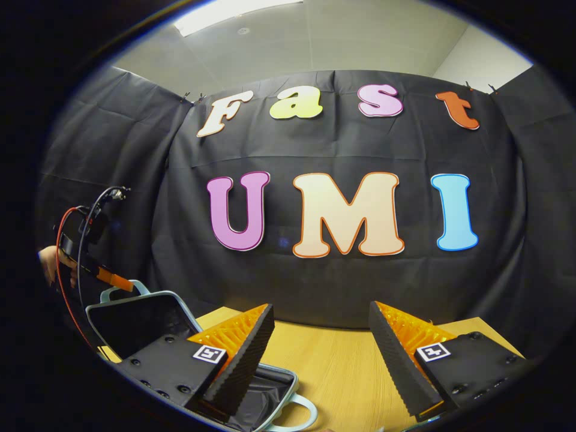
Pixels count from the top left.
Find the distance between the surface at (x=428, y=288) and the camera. Approximately 49.8 centimeters.
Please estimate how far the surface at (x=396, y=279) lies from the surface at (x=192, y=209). roughly 89.3 centimeters
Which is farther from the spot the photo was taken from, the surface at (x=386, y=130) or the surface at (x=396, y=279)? The more distant is the surface at (x=386, y=130).
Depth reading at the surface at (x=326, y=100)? About 71.4 centimeters.
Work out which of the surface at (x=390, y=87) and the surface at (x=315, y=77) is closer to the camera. the surface at (x=390, y=87)
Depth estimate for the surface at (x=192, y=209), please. The camera is 81.2 centimeters from the surface at (x=192, y=209).
